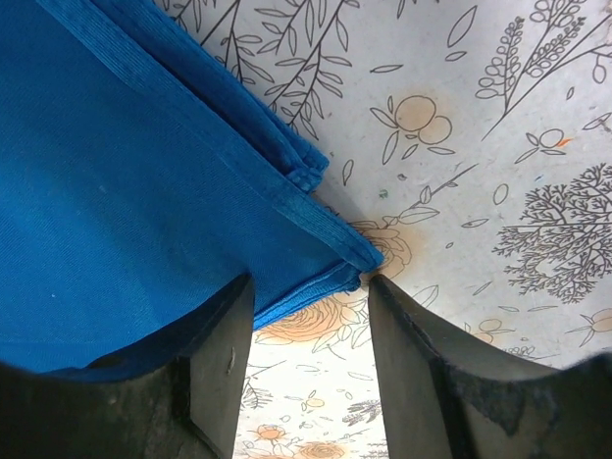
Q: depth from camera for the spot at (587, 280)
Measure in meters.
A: ~0.143 m
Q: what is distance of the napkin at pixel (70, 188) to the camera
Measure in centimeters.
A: ~12.5 cm
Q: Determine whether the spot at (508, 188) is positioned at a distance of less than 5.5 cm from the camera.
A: no
